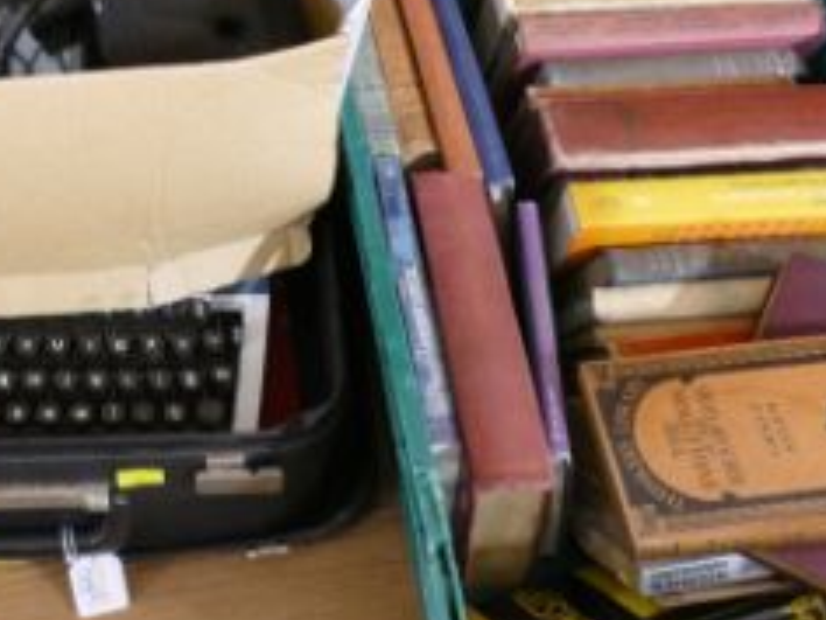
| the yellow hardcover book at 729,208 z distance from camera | 100 cm |
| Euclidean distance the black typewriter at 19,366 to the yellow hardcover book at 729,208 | 43 cm |
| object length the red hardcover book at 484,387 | 23 cm |
